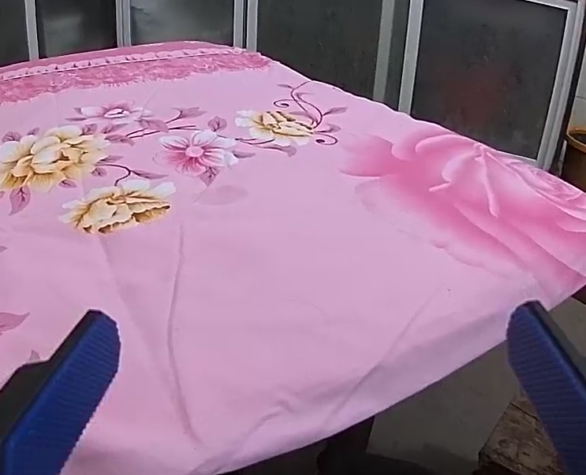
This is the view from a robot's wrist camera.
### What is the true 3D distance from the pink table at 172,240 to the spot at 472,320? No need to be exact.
around 21 cm

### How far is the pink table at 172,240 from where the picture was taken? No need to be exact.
around 33 cm

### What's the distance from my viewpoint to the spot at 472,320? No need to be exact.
around 29 cm

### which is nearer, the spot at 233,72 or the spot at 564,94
the spot at 233,72

